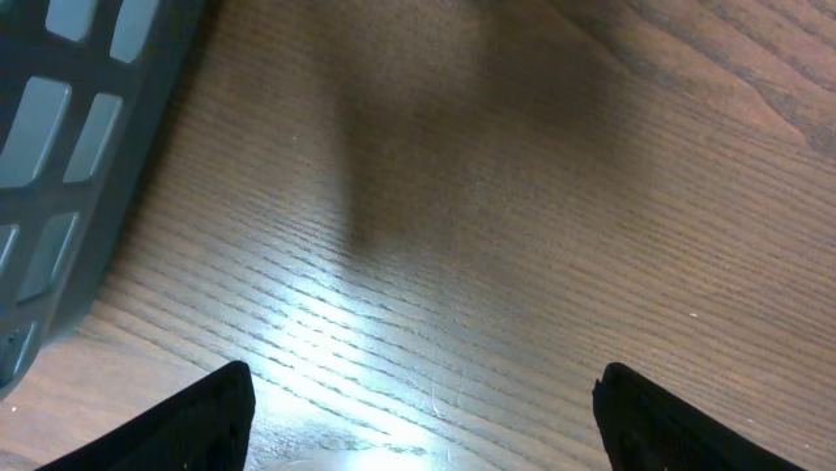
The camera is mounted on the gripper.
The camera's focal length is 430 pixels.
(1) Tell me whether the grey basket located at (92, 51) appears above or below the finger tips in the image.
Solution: above
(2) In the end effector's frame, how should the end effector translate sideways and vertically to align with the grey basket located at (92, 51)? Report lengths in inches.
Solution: 3.4 left, then 2.6 up
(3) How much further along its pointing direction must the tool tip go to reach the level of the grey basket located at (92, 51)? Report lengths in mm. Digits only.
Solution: 52
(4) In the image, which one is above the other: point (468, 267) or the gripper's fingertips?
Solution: point (468, 267)
